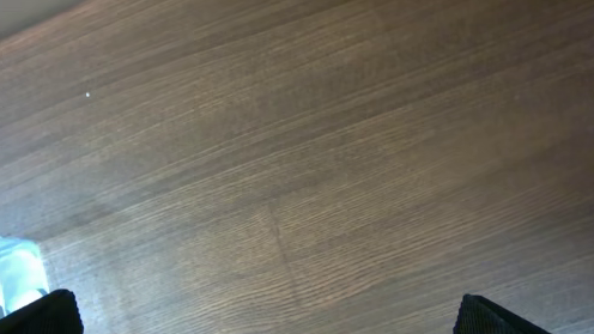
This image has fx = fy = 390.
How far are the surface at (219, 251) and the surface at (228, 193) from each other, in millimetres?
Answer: They're about 54 millimetres apart.
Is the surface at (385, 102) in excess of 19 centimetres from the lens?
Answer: yep
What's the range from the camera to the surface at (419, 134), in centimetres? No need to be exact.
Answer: Roughly 36 centimetres.
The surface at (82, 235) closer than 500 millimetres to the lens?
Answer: yep
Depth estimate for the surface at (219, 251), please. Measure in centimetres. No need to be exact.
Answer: Roughly 35 centimetres from the viewpoint.
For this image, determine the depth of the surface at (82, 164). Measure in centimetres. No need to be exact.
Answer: That's 37 centimetres.
